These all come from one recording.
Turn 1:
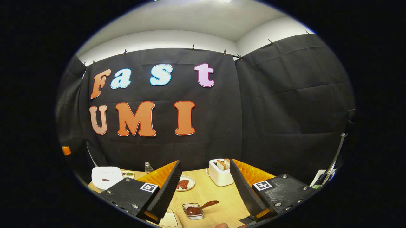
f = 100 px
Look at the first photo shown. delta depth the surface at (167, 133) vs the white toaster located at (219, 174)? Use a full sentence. The depth gap between the white toaster located at (219, 174) and the farther surface at (167, 133) is 27.7 cm.
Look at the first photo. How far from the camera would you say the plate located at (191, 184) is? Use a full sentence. The distance between the camera and the plate located at (191, 184) comes out to 53.5 cm.
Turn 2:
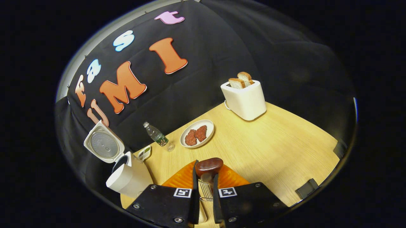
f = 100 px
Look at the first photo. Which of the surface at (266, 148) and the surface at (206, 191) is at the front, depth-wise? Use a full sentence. Looking at the surface at (266, 148) and the surface at (206, 191), what sits nearer the lens is the surface at (206, 191).
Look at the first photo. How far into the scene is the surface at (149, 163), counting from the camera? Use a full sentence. The range from the camera to the surface at (149, 163) is 71.0 cm.
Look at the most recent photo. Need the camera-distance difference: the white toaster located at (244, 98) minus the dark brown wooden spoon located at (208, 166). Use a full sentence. Measured from the camera, the white toaster located at (244, 98) sits behind the dark brown wooden spoon located at (208, 166) by 24.4 cm.
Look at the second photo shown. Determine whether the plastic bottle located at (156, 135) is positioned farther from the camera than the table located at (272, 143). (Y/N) Y
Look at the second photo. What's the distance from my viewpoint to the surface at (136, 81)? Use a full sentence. The estimated depth of the surface at (136, 81) from the camera is 53.6 cm.
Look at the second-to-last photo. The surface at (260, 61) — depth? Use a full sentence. The surface at (260, 61) has a depth from the camera of 72.2 cm.
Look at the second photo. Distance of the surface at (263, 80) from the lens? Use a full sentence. Along the camera's viewing axis, the surface at (263, 80) is 63.8 cm out.
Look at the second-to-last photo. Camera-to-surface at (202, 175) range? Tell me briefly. The surface at (202, 175) is at a depth of 67.0 cm.
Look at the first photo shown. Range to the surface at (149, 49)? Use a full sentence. The distance from the camera to the surface at (149, 49) is 69.7 cm.
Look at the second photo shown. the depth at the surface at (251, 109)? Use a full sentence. Measured from the camera, the surface at (251, 109) is 36.4 cm away.
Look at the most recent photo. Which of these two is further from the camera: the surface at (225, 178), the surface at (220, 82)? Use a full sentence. When the surface at (225, 178) and the surface at (220, 82) are compared by camera distance, the farther is the surface at (220, 82).
